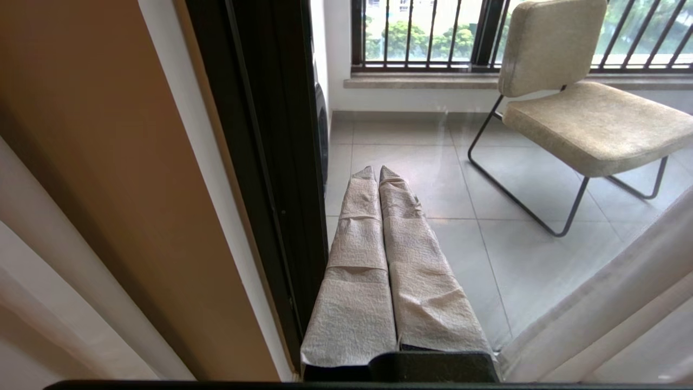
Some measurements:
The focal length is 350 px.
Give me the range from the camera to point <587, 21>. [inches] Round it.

about 57 in

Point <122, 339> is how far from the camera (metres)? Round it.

about 0.52 m

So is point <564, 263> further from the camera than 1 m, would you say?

yes

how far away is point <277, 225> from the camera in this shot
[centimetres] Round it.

about 61 cm

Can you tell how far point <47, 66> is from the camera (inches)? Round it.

about 13 in

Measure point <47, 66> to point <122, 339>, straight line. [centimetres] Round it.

about 39 cm

